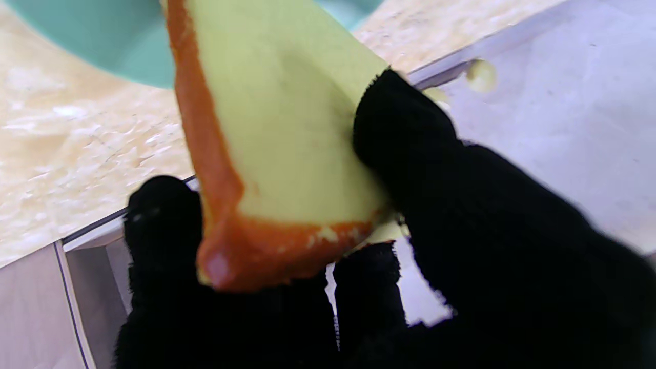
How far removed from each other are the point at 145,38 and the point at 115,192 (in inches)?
8.73

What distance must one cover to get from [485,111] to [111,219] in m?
0.51

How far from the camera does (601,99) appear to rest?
14.35 inches

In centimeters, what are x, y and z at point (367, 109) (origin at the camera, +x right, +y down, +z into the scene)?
(1.5, -2.1, 7.8)

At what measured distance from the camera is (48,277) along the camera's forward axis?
1.157ft

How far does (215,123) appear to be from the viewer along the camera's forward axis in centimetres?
6.5

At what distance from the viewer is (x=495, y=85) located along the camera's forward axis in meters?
0.38

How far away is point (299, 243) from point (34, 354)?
1.570ft

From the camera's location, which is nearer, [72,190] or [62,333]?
[72,190]

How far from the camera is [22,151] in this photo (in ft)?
0.61

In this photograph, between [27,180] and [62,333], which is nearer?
[27,180]

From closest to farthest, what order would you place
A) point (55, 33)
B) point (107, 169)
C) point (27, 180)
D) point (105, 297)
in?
point (55, 33), point (27, 180), point (107, 169), point (105, 297)

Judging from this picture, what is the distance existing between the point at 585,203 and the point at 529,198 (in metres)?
0.43

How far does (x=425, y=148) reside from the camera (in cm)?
6.6

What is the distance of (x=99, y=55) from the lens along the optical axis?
0.13 meters

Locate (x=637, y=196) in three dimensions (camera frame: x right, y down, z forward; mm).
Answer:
(404, 17, 343)

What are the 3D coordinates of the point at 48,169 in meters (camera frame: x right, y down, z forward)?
(-0.207, -0.010, 0.215)

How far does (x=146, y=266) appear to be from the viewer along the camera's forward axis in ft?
0.25

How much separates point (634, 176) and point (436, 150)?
0.47 metres

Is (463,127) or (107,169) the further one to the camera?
(463,127)

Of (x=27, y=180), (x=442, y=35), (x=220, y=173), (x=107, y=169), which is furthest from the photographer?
(x=442, y=35)

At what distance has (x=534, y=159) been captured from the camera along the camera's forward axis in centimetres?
37.3

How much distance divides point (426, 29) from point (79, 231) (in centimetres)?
46.5
